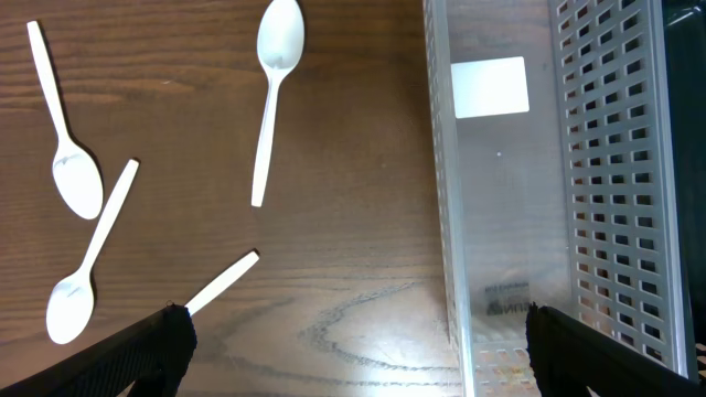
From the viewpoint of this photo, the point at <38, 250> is 301 millimetres away.
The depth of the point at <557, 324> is 81 millimetres.
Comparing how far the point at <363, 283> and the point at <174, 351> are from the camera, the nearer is the point at <174, 351>.
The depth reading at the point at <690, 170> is 283 millimetres.
